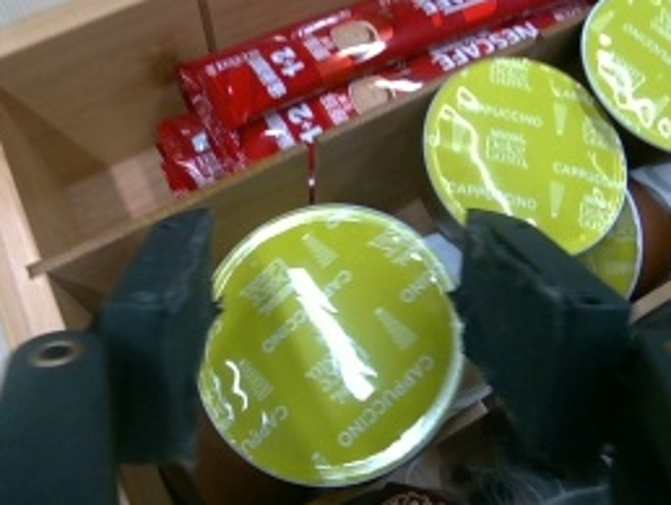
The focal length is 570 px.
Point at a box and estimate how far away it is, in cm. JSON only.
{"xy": [55, 89], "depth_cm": 17.4}
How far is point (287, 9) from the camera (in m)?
0.192
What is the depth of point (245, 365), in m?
0.087
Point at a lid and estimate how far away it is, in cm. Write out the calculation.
Position in the image: (328, 381)
Endpoints: (313, 485), (354, 207)
Size in pixels = sqrt((354 - 313)^2 + (485 - 207)^2) = 281 px
True size ≈ 4.4 cm
Distance = focal length * true size / size in pixels = 570 * 4.4 / 281 = 8.9 cm
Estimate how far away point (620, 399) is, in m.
0.067
